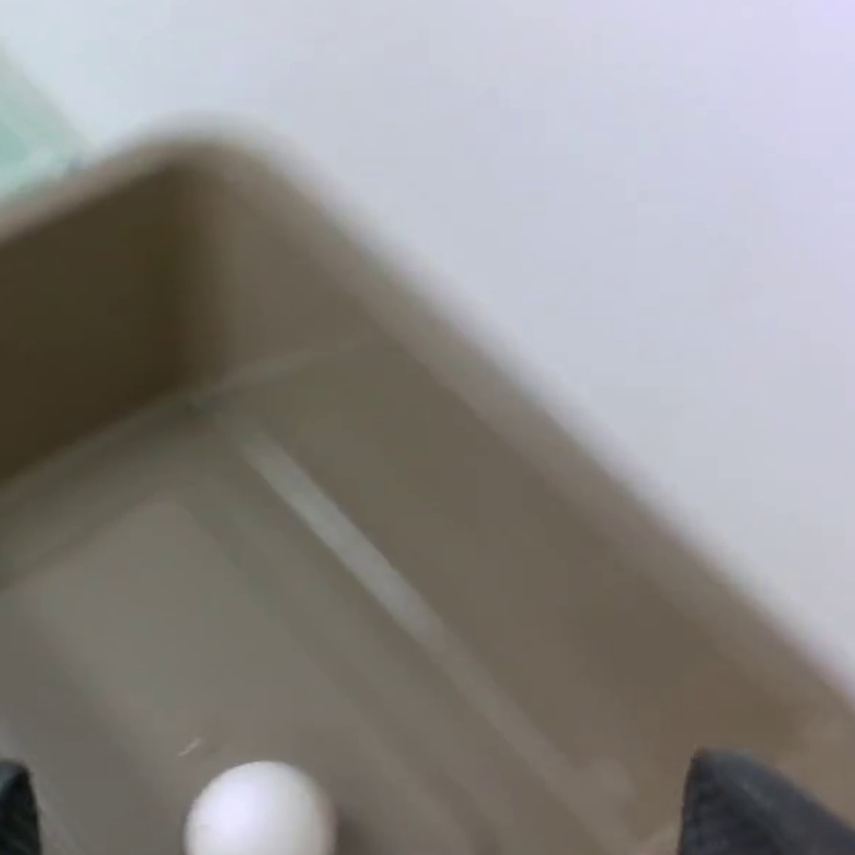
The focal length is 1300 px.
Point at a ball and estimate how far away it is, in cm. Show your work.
Pixel: (263, 816)
Endpoints: (185, 836), (333, 836)
Size in the image = 333 - 185 = 148 px
Actual size ~ 4.1 cm
Distance from the camera = focal length * actual size / size in the image = 1300 * 4.1 / 148 = 36.0 cm
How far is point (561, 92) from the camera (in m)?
0.309
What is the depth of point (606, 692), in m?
0.375
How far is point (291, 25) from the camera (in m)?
0.385
